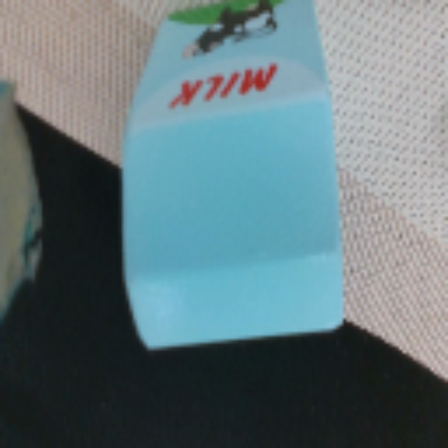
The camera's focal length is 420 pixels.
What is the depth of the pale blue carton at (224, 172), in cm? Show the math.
Real size ≈ 4.3 cm
Endpoints: (125, 179), (335, 166)
Size in pixels = √((335 − 125)² + (179 − 166)²) = 210 px
Distance from the camera = focal length × real size / size in pixels = 420 × 4.3 / 210 = 8.6 cm
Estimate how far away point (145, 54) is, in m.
0.13
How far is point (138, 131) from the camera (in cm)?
8.7
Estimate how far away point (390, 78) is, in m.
0.14
